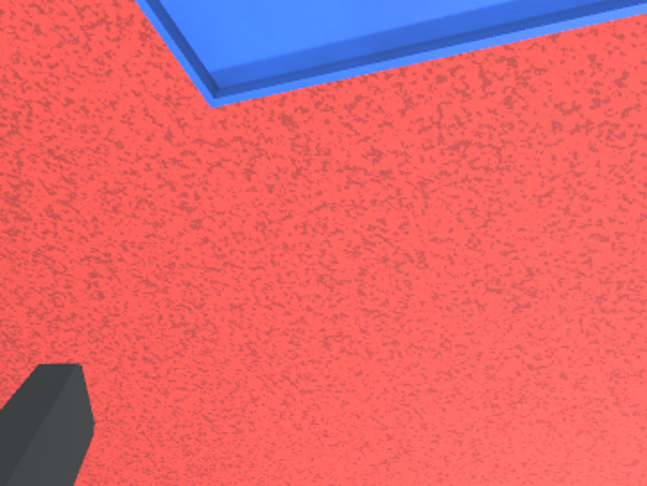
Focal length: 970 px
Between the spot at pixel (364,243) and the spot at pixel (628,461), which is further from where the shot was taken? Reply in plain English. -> Of the spot at pixel (628,461) and the spot at pixel (364,243), the one with the larger depth is the spot at pixel (628,461).
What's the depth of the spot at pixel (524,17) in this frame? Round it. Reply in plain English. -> Looking through the camera, the spot at pixel (524,17) is about 38 centimetres away.
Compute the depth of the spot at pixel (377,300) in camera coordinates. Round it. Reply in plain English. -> Measured from the camera, the spot at pixel (377,300) is 55 centimetres away.
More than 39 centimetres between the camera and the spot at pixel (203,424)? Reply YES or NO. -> YES.
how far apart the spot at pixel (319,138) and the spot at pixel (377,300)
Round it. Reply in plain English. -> The estimated distance from the spot at pixel (377,300) to the spot at pixel (319,138) is 13 centimetres.
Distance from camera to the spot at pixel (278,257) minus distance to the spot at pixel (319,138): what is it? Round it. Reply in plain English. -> Along the optical axis, the spot at pixel (278,257) is offset behind the spot at pixel (319,138) by 8 centimetres.
